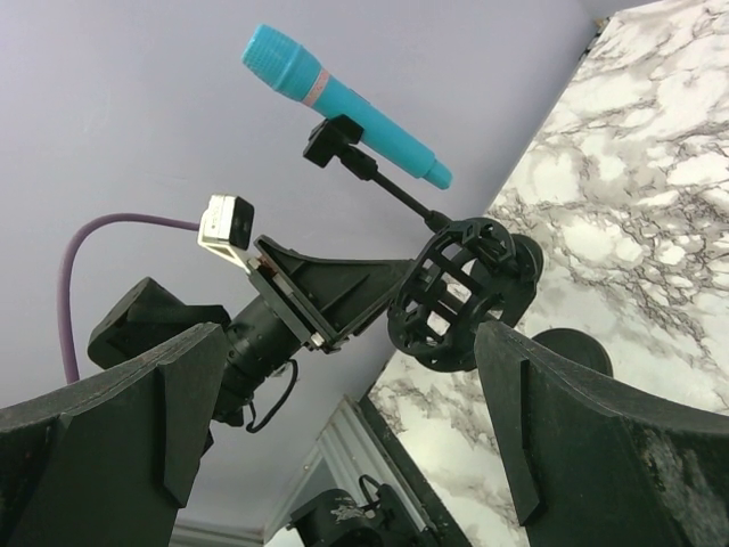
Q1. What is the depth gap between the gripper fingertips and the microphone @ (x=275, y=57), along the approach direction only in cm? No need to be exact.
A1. 30

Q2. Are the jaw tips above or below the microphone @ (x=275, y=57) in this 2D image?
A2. below

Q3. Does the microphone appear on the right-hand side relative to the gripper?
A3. no

